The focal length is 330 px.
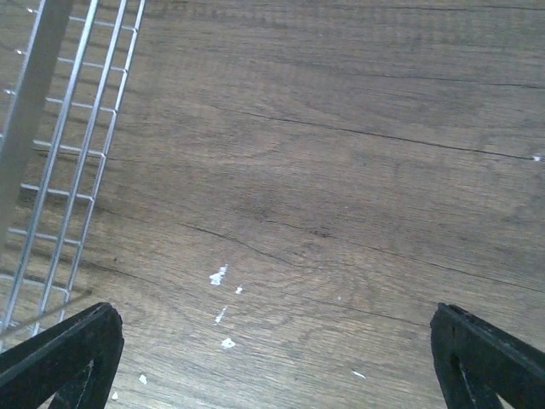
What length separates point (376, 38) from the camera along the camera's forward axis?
0.778 ft

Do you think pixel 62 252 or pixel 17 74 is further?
pixel 17 74

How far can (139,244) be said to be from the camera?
0.235 meters

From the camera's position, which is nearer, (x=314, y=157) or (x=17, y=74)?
(x=314, y=157)

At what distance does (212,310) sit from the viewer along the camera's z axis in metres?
0.226

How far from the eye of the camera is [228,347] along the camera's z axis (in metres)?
0.222

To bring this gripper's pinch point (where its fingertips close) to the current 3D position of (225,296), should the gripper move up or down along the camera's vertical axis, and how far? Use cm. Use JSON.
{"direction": "down", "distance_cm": 2.8}

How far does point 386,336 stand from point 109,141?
238mm

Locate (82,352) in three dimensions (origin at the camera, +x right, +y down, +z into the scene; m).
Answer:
(-0.044, 0.034, 0.076)

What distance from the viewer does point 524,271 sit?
211 mm

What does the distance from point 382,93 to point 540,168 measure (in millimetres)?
114

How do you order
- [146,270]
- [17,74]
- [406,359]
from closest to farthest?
[406,359], [146,270], [17,74]

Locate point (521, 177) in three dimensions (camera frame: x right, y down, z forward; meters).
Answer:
(0.166, -0.018, 0.218)

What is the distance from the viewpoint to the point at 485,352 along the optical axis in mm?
71

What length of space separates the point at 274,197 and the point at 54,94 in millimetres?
190

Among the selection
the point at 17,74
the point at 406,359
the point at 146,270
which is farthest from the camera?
the point at 17,74

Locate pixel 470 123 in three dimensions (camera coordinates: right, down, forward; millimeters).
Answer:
(136, -55, 225)

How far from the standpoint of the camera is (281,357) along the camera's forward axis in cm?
21.9

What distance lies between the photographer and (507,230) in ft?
0.705

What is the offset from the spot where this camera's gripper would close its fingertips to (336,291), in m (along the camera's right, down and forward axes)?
(0.042, 0.023, 0.125)

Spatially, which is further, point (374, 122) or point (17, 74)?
point (17, 74)

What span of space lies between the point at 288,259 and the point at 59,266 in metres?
0.166

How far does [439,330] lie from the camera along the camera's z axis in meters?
0.090

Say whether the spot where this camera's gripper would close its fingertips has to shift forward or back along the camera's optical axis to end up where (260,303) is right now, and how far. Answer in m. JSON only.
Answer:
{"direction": "forward", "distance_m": 0.128}

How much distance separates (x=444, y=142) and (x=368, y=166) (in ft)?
0.176

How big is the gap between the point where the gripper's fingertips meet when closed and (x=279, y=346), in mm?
138

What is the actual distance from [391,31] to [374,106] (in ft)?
0.187
